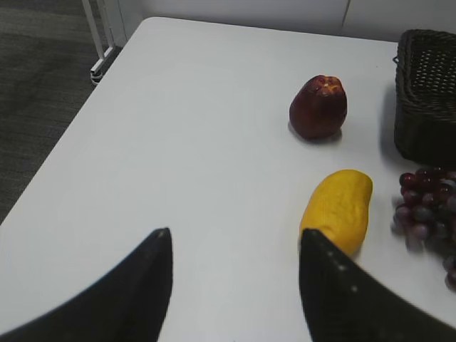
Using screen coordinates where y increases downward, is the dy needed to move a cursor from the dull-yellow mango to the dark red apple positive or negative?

negative

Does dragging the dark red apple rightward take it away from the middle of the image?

yes

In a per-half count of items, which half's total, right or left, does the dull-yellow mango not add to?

left

